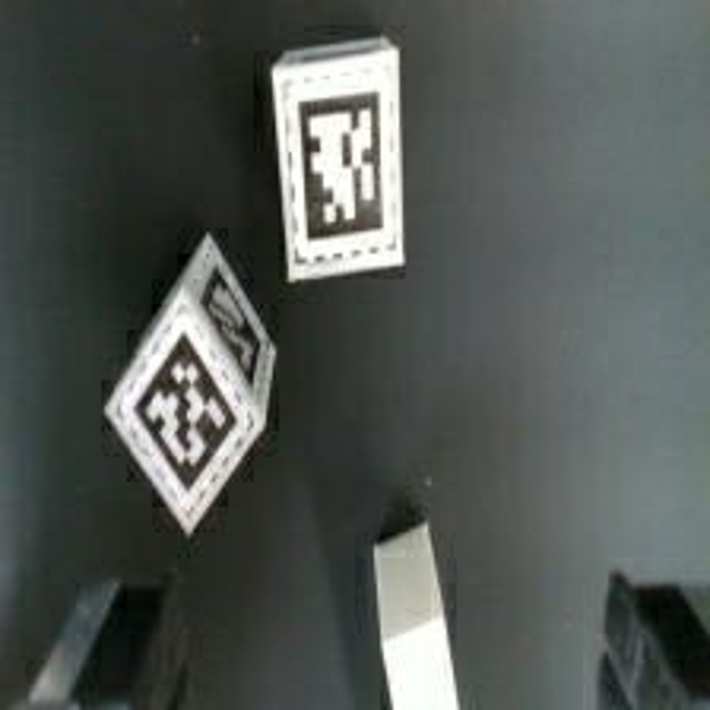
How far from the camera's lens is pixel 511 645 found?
0.202 m

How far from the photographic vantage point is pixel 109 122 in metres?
0.151

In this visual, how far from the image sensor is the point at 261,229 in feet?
0.526

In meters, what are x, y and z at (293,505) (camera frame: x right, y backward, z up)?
(-0.024, -0.183, -0.032)

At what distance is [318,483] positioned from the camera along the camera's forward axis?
18.1 centimetres

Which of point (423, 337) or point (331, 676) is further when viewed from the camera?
point (331, 676)

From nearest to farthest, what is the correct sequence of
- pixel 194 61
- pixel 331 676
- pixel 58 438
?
pixel 194 61 < pixel 58 438 < pixel 331 676

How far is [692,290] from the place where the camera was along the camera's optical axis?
0.174m

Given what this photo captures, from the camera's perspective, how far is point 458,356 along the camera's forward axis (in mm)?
174

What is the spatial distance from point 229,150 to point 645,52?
130 mm

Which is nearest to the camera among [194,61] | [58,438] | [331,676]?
[194,61]

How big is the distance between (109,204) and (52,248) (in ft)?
0.067

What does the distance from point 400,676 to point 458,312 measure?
2.78 inches

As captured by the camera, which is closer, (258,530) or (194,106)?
(194,106)

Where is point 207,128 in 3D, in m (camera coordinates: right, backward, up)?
(-0.046, -0.153, 0.038)

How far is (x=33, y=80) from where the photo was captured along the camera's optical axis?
0.483 ft

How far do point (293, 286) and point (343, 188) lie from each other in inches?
1.65

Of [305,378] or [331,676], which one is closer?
[305,378]

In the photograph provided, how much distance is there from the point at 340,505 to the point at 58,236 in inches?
4.13

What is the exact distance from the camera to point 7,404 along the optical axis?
168 mm

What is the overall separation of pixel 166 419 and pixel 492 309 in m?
0.106

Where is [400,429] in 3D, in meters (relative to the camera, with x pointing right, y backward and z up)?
(0.015, -0.179, -0.016)

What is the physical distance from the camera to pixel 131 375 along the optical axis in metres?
0.137
